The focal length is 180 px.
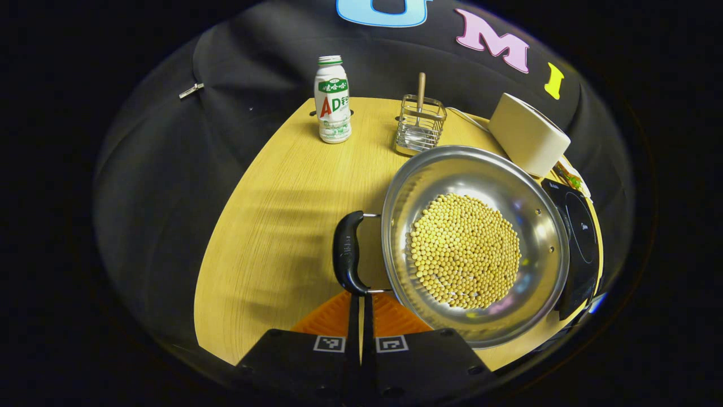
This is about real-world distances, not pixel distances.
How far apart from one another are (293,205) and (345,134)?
18.2 centimetres

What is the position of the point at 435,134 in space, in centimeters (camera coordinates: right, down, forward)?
(12.9, -14.4, 27.3)

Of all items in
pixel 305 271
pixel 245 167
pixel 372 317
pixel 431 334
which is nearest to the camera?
pixel 431 334

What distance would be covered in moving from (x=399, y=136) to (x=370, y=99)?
0.320m

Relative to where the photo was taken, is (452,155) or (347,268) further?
(452,155)

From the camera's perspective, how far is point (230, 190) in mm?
564

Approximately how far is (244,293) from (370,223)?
0.627ft

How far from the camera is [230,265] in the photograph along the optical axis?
178mm

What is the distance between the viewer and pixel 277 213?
0.231 meters

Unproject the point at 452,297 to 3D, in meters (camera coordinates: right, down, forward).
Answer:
(0.104, 0.117, 0.163)

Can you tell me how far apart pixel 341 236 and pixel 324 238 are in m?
0.091

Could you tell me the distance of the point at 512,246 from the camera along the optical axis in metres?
0.195

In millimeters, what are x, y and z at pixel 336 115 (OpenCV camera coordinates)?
(-42, -178, 269)

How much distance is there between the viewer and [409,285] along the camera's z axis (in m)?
0.169

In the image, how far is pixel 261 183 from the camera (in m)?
0.261

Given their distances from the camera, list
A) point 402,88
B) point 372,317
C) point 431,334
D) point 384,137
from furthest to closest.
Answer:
point 402,88 > point 384,137 > point 372,317 > point 431,334

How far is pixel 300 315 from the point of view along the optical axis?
154mm

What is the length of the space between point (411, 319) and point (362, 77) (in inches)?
26.60

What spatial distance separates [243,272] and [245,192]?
0.481ft

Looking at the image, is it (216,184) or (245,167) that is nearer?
(216,184)

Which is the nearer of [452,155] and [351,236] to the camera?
[351,236]

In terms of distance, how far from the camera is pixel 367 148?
0.320 metres

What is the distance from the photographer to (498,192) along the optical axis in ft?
0.750
